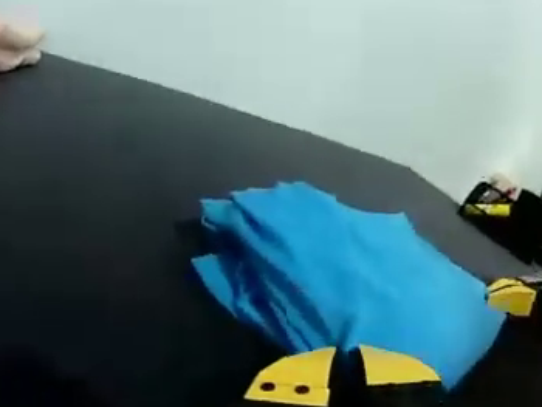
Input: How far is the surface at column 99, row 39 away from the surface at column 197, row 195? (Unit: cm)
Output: About 41.5 centimetres
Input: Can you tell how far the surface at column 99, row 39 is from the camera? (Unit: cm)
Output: About 45.4 centimetres
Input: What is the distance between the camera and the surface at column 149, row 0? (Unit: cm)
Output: About 45.0 centimetres
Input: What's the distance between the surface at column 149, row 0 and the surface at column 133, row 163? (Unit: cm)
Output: About 37.4 centimetres
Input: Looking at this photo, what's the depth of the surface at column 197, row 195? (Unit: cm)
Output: About 25.4 centimetres
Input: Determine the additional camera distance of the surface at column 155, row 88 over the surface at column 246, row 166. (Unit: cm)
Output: About 14.5 centimetres
